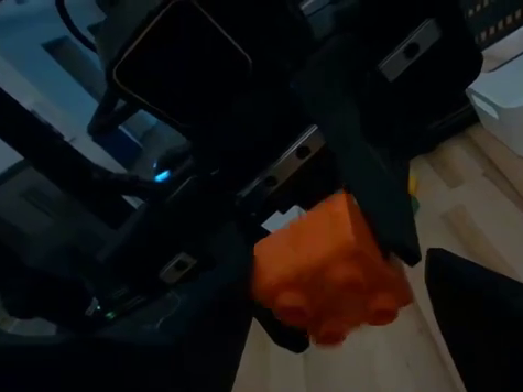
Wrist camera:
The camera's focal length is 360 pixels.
What does the orange block measure across? (Unit: centimeters) Round it. Tell me briefly. Answer: The estimated width of the orange block is 3 cm.
